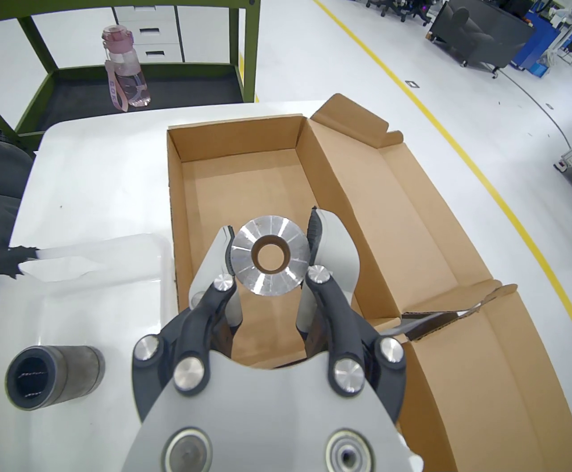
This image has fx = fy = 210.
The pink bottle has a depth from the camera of 61.0 centimetres.
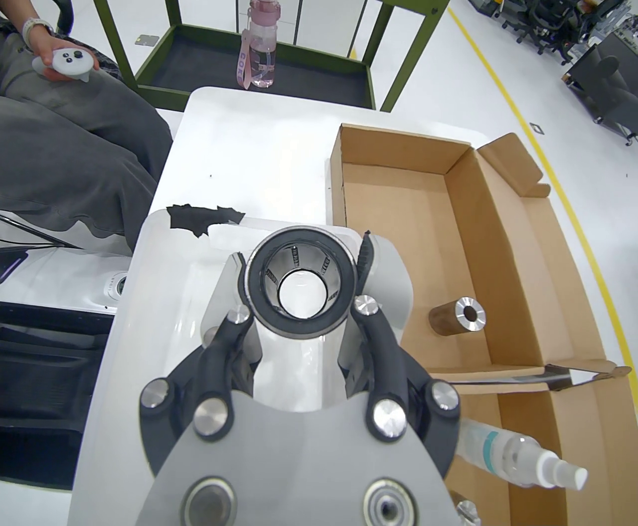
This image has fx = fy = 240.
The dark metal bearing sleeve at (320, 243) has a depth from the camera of 11.2 centimetres.
